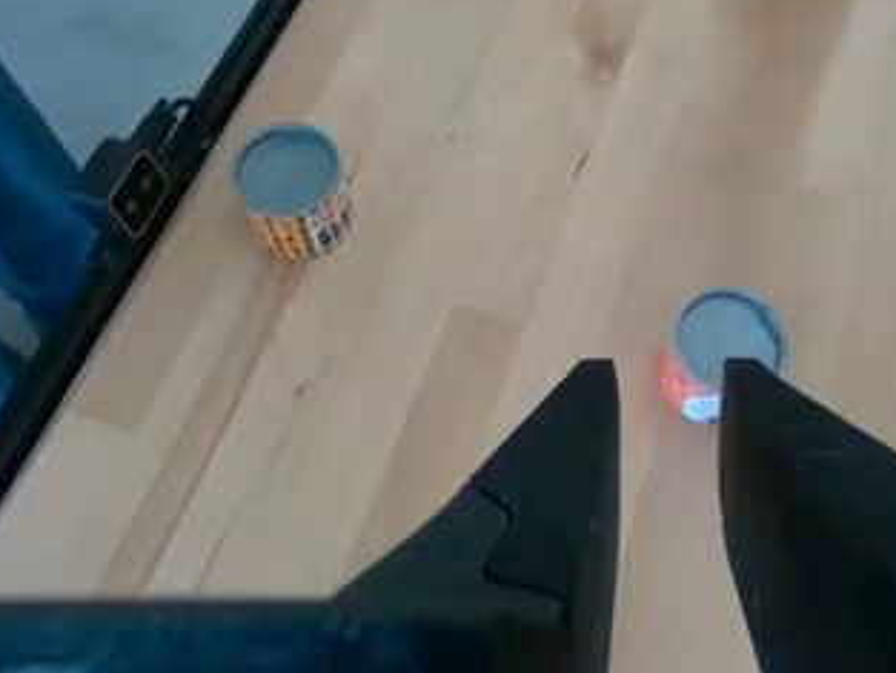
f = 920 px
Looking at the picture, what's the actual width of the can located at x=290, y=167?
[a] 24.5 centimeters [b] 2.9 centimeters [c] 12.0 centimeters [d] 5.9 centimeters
[d]
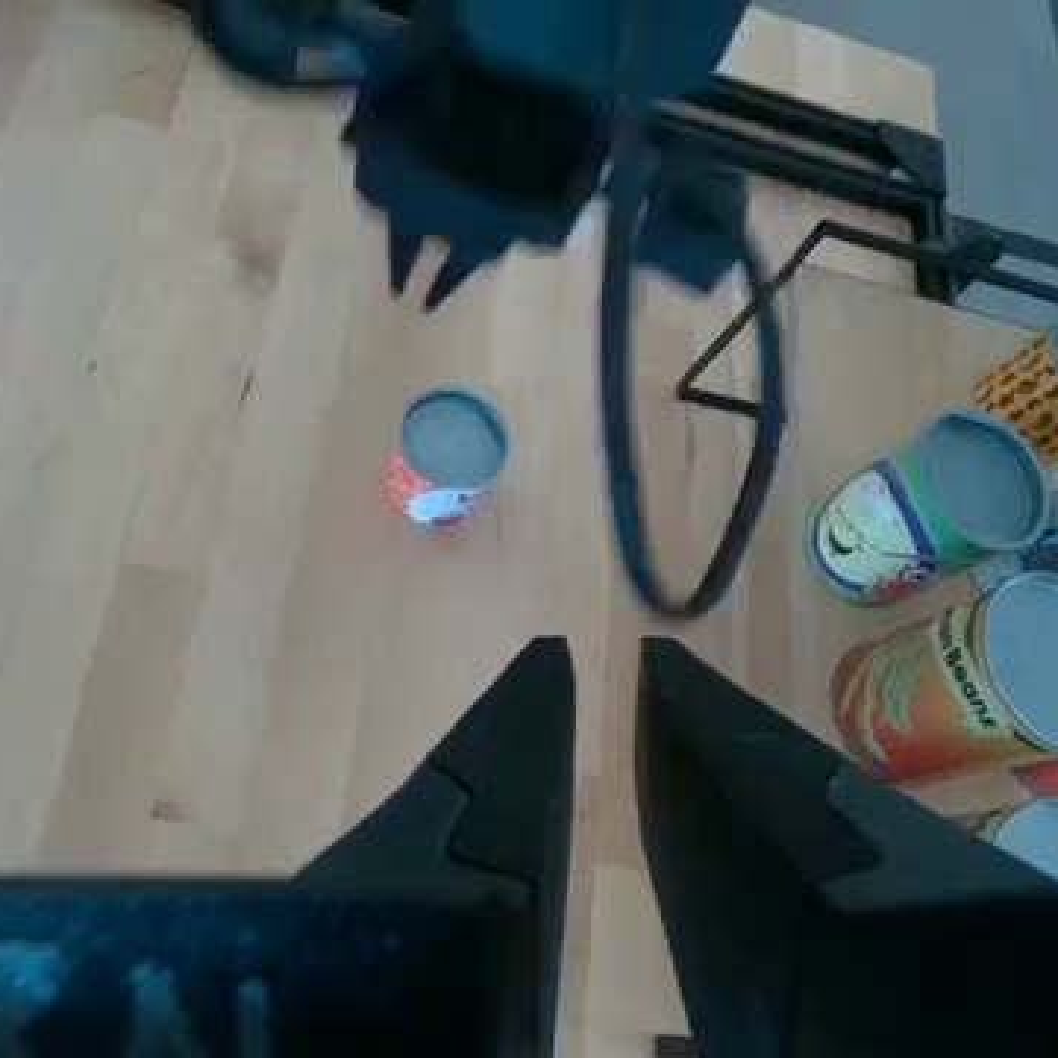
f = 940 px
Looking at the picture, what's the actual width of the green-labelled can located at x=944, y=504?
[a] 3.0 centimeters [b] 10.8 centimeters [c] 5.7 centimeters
[c]
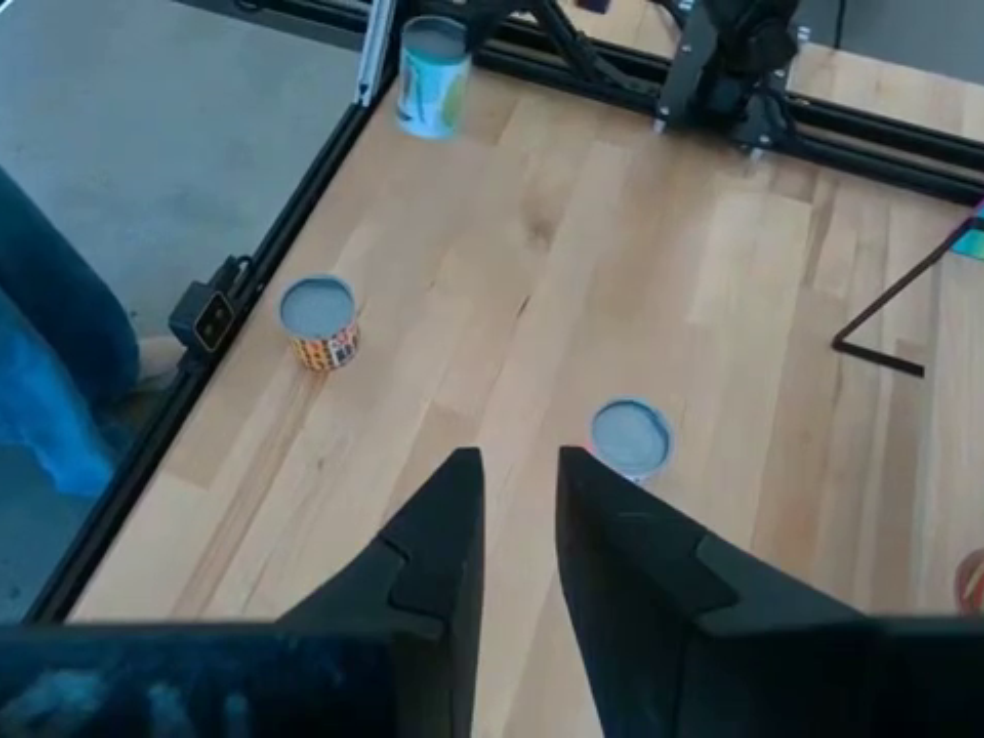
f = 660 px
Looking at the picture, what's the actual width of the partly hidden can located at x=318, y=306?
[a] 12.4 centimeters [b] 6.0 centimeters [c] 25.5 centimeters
[b]
